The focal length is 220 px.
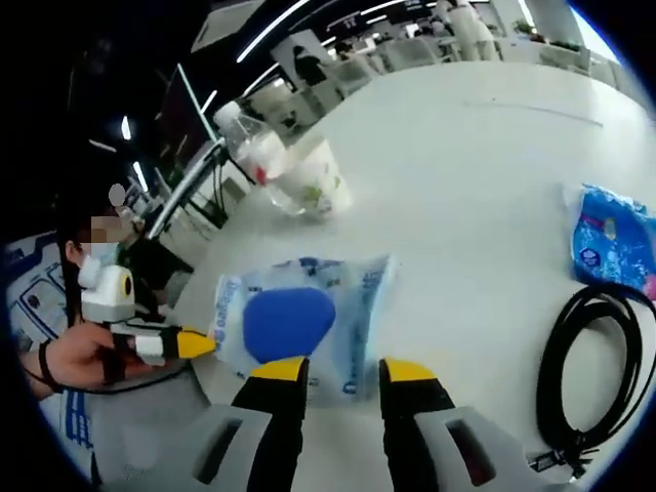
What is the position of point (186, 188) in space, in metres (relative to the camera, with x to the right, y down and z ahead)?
(-0.305, -0.136, 0.345)

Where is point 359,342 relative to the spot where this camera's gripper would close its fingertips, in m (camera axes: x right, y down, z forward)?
(0.004, 0.004, 0.011)

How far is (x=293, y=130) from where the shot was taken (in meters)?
3.546

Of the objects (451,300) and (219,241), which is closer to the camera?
(451,300)

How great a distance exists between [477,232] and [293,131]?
166.52 inches

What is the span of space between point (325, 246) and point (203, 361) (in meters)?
0.226

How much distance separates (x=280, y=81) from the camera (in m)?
3.141

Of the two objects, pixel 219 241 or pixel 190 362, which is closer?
pixel 190 362

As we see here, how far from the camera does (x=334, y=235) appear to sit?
0.231 meters

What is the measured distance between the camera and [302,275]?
8.14 inches

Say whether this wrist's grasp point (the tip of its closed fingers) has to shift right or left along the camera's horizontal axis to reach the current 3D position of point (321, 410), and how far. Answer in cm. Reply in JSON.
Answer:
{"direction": "left", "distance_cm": 2.3}

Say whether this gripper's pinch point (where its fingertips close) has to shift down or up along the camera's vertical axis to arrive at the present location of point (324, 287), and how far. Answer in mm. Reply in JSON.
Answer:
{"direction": "up", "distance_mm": 28}

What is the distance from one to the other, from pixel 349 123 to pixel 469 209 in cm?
40.0

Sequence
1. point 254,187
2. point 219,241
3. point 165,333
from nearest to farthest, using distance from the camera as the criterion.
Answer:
point 165,333
point 219,241
point 254,187

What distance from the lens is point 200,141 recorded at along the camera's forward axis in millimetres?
384

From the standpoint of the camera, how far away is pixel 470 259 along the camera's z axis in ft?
0.457

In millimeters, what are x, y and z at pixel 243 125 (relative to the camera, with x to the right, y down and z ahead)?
(-109, -150, 202)

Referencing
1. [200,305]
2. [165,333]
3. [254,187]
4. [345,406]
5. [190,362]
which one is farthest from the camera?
[254,187]

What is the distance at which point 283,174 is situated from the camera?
7.54 inches

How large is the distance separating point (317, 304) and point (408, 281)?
0.075 metres

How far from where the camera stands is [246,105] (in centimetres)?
345.4

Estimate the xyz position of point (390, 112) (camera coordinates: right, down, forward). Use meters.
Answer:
(0.111, -0.303, 0.378)

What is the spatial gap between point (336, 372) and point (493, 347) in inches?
4.14

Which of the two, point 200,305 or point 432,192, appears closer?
point 432,192

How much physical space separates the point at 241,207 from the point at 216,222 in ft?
4.206

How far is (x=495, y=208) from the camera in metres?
0.148

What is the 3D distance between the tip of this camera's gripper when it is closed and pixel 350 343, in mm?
17
